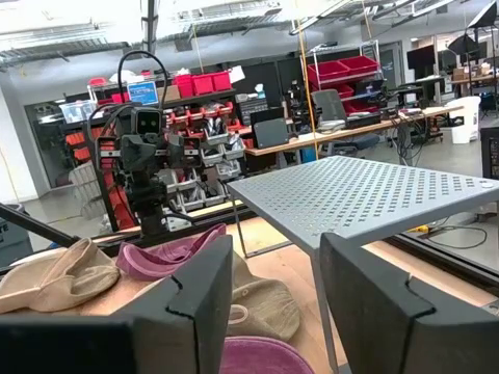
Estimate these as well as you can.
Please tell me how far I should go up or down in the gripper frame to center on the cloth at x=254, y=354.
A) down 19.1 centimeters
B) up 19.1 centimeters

A

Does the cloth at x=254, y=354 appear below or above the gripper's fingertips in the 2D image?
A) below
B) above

A

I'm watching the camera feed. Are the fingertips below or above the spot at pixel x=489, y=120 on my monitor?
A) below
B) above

A

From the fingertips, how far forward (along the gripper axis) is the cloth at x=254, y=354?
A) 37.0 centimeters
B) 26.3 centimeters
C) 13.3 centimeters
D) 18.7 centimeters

C

